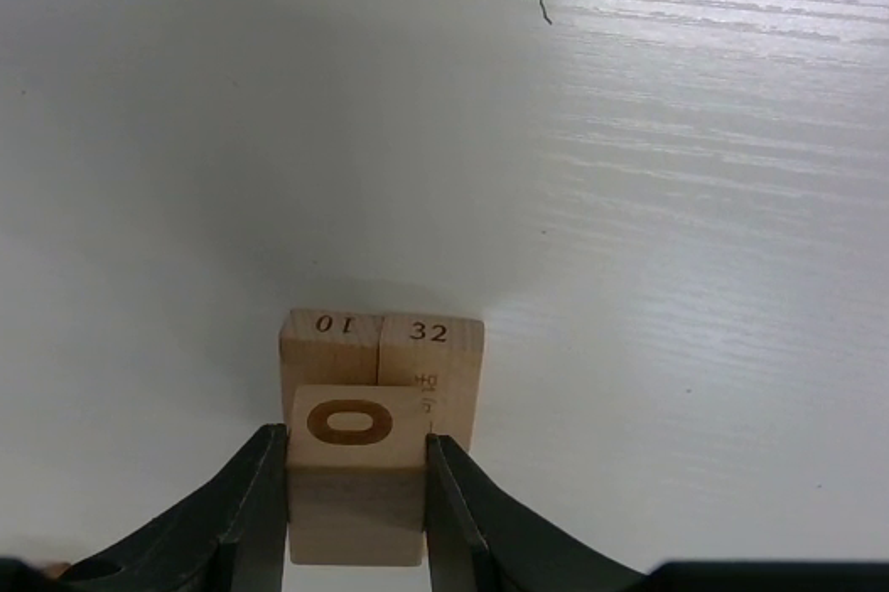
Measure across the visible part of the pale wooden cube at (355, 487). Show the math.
True span ≈ 3.9 cm
Edge pixels: (353, 564), (359, 387)
Span in the image = √((359 - 353)² + (564 - 387)²) = 177 px
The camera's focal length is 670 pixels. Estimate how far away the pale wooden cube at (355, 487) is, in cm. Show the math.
Depth = focal length × true span / span in the image = 670 × 3.9 / 177 = 14.8 cm
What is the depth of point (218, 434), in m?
0.200
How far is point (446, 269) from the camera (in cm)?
15.9
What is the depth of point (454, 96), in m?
0.137
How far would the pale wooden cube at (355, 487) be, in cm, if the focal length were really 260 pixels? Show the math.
Depth = focal length × true span / span in the image = 260 × 3.9 / 177 = 5.7 cm
